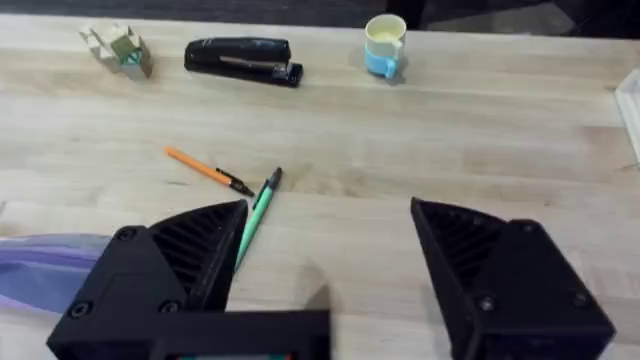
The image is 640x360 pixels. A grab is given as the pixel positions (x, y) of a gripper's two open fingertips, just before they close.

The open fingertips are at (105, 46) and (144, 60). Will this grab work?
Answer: No

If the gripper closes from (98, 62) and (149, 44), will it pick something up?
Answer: Yes

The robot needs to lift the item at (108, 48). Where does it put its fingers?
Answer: [[89, 59], [130, 30]]

